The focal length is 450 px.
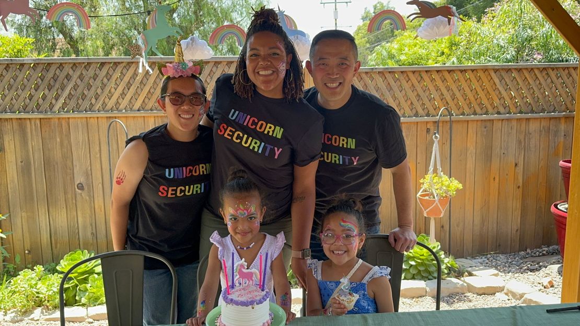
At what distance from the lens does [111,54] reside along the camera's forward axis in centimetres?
984

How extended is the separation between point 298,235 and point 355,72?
30.7 inches

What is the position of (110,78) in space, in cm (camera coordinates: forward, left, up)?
(412, 163, 77)

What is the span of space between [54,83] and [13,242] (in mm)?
1504

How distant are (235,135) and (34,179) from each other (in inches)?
117

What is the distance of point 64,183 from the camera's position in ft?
13.5

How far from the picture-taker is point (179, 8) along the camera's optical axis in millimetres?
9297

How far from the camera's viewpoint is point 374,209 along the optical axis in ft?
7.19

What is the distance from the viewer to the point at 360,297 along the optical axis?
5.79 ft

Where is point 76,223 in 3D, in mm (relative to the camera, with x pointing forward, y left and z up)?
(4188, 1965, -556)

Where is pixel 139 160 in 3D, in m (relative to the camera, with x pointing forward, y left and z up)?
(1.93, 0.64, 0.01)

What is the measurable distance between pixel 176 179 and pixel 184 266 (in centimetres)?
44

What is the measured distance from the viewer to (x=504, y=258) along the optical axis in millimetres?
4605

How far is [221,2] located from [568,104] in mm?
6823

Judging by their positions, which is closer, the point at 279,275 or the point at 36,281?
the point at 279,275

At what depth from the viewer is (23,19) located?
32.3 ft

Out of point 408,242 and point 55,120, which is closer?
point 408,242

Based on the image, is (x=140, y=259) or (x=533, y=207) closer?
(x=140, y=259)

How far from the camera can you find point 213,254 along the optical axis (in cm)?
180

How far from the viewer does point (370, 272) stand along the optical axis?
5.90 ft

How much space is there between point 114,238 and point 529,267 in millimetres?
3864

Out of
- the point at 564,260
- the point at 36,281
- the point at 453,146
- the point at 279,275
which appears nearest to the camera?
the point at 279,275

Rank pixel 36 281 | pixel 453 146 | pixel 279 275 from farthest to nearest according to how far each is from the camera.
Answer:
pixel 453 146 > pixel 36 281 > pixel 279 275
